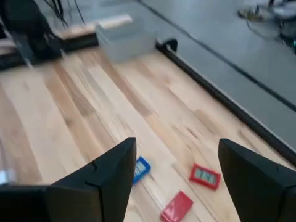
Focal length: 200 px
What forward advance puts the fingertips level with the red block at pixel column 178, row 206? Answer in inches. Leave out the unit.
7.9
